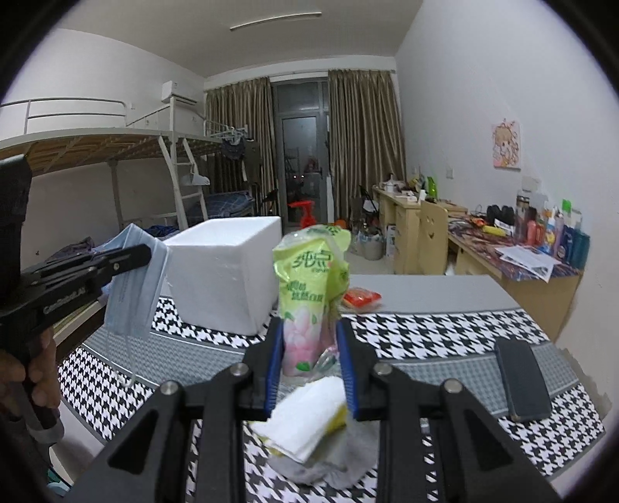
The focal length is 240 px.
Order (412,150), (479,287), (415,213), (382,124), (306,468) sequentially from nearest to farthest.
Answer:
(306,468) < (479,287) < (415,213) < (412,150) < (382,124)

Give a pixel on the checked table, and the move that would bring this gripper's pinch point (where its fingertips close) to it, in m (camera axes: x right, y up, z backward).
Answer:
[445, 333], offset (0.225, -0.079, -0.211)

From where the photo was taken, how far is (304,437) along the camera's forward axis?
171mm

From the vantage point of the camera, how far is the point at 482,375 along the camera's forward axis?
0.791 feet

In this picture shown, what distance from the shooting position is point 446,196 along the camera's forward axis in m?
1.979

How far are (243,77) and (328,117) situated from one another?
5.474 feet

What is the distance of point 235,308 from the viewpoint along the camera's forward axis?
1.143ft

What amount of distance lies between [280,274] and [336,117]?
151.47 inches

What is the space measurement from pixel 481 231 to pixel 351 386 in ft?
3.816

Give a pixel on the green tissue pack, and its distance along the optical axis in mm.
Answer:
(310, 286), 110 mm

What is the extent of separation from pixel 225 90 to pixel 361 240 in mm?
3463

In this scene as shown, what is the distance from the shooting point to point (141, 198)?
231.2 centimetres

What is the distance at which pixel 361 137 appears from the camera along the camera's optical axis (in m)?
3.253

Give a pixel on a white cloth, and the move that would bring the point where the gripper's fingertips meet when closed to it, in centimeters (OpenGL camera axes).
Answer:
(310, 420), offset (-0.1, -11.2, -6.2)

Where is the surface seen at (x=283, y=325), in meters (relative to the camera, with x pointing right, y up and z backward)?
(-0.013, -0.029, -0.110)

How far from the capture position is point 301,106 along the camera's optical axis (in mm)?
3323

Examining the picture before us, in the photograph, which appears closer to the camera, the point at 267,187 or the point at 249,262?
the point at 249,262

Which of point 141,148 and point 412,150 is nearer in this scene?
point 141,148

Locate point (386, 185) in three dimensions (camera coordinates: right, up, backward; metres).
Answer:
(0.927, 0.960, -2.677)

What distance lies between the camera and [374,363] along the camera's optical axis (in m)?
0.083
